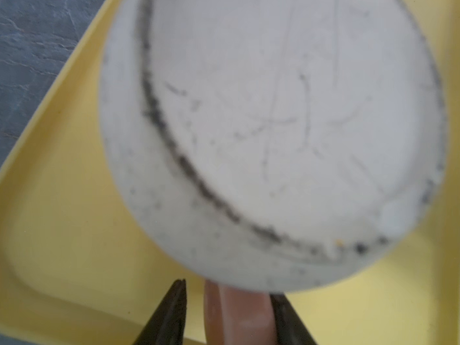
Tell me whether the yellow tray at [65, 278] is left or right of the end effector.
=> left
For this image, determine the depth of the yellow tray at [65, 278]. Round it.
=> approx. 10 cm
